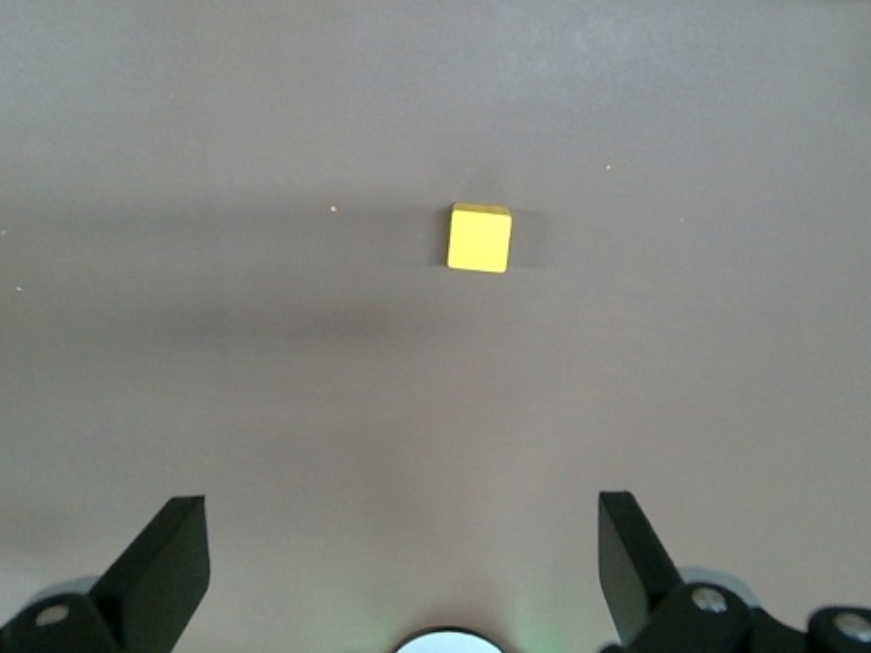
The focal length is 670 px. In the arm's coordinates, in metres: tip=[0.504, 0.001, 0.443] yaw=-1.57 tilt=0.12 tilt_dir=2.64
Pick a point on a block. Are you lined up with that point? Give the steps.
Block: at (480, 227)
Where the gripper would land: (457, 230)
Offset right in the picture ≈ 0.019 m
Offset up in the picture ≈ 0.003 m
Picture right, in the arm's axes = (cos(yaw), sin(yaw)) = (cos(-1.57), sin(-1.57)) = (0.001, -1.000)
Picture up, in the arm's axes = (-sin(yaw), cos(yaw)) = (1.000, 0.001)
Move = offset right · picture right + offset up · picture up = 0.019 · (0.001, -1.000) + 0.003 · (1.000, 0.001) = (0.003, -0.019) m
New position = tip + move = (0.504, 0.001) + (0.003, -0.019) = (0.507, -0.018) m
Distance to move = √(0.003² + (-0.019)²) = 0.019 m
Lined up (within 0.02 m)? 0.019 < 0.02, so yes
